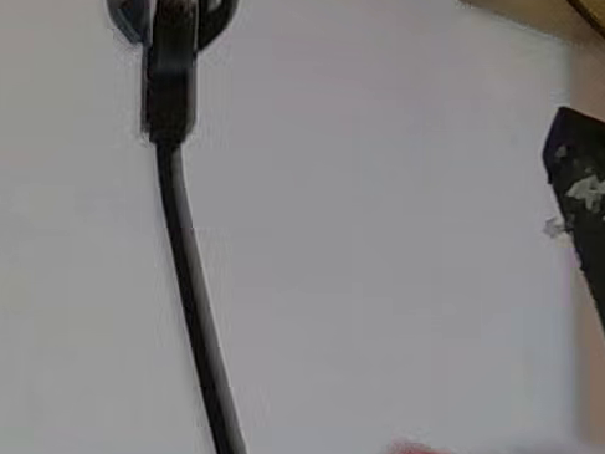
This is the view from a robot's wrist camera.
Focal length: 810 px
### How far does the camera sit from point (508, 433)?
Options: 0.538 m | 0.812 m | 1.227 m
0.538 m

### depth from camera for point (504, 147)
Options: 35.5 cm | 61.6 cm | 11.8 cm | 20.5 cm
61.6 cm

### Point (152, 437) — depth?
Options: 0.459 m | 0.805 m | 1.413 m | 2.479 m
0.459 m

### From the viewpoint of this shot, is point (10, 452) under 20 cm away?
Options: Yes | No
No

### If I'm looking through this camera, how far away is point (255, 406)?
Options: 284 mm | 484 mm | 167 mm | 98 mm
484 mm

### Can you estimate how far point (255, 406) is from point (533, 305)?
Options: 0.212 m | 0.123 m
0.212 m

